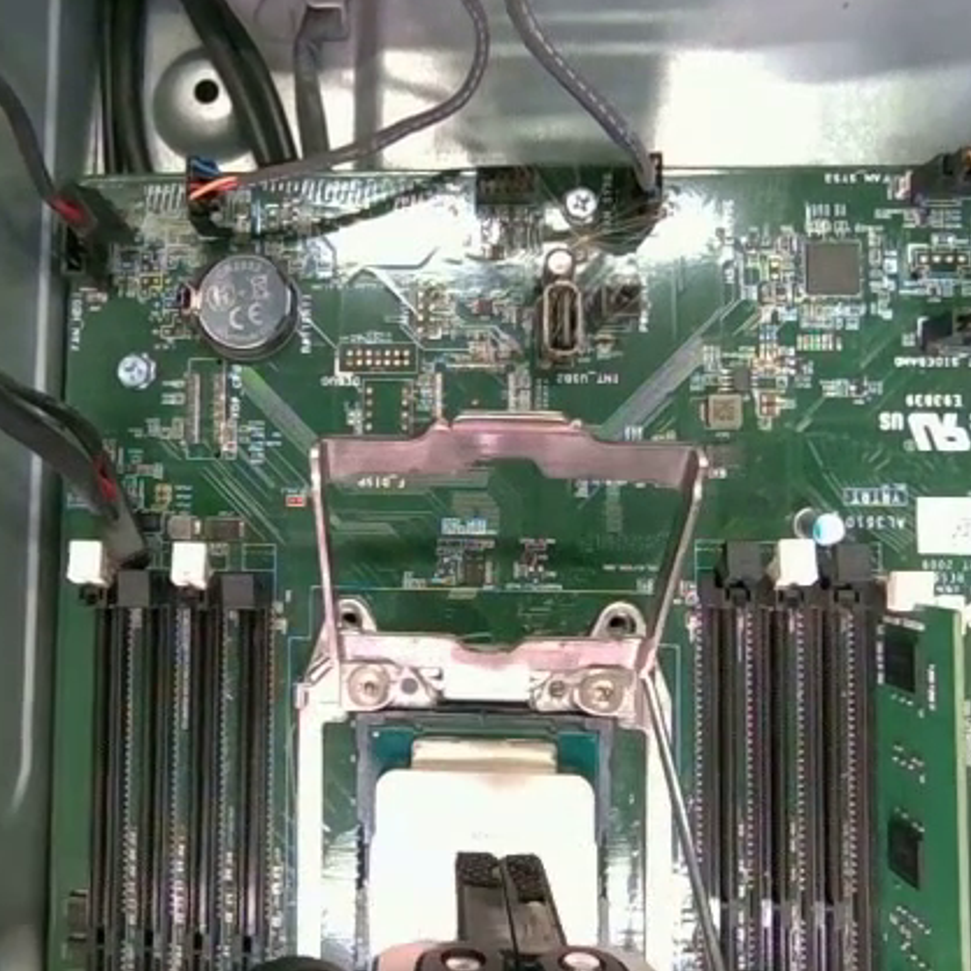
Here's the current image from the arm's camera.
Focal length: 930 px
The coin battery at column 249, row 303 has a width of 2.2 centimetres.
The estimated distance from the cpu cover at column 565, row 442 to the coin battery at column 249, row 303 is 8.1 centimetres.
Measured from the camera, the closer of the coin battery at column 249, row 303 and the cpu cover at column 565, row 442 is the cpu cover.
